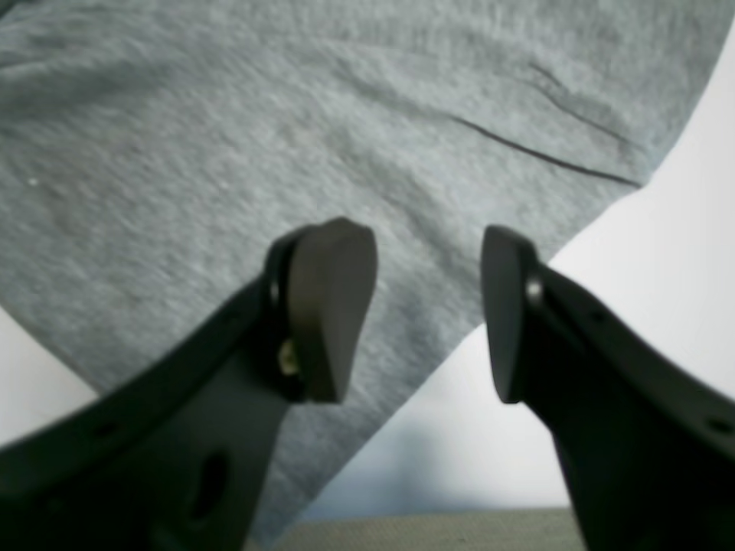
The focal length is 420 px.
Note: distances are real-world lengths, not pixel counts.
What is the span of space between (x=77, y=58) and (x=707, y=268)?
263mm

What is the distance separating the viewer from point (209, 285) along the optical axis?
0.151 meters

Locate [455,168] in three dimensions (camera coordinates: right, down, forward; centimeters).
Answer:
(3.5, -4.2, 16.2)

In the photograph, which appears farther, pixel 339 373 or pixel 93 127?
pixel 93 127

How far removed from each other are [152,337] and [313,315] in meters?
0.092

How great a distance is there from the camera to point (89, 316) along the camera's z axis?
146 mm

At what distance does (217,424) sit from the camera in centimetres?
7.1

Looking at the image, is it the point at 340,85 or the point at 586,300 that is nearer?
the point at 586,300

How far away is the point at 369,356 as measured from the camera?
6.30 inches

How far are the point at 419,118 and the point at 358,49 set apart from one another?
0.032m

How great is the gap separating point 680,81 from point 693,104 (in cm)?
1.2

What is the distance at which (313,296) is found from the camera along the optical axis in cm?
8.0

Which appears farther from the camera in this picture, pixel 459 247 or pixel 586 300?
pixel 459 247

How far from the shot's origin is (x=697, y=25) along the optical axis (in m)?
0.176

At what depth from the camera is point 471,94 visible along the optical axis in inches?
6.37

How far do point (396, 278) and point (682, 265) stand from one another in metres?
0.139

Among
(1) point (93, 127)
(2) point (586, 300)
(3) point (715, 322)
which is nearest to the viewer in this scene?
(2) point (586, 300)

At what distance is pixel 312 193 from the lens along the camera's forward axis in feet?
0.509

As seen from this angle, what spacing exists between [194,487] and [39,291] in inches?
4.40

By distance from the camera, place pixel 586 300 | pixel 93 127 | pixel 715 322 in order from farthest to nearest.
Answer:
pixel 715 322 → pixel 93 127 → pixel 586 300

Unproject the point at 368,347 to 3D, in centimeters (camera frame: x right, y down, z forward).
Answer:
(0.1, 2.7, 16.0)

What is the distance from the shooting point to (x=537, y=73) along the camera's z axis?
164mm

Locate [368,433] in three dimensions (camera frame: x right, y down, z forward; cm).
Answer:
(0.1, 6.0, 16.1)
